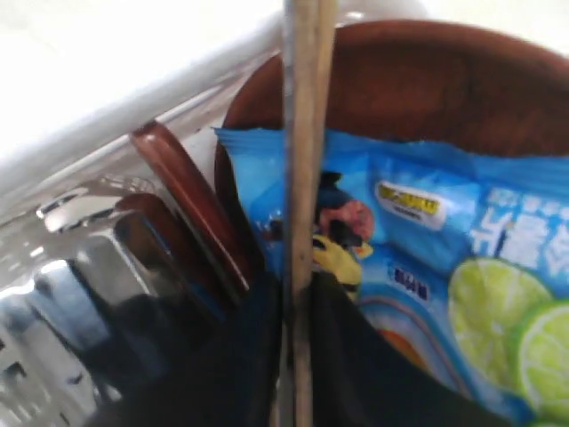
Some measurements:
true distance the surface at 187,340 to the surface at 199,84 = 10.0 cm
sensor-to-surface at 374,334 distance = 8.5 cm
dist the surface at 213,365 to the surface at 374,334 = 3.2 cm
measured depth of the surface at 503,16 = 22.6 cm
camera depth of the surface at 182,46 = 17.0 cm
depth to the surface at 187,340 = 11.7 cm
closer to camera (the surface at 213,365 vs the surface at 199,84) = the surface at 213,365
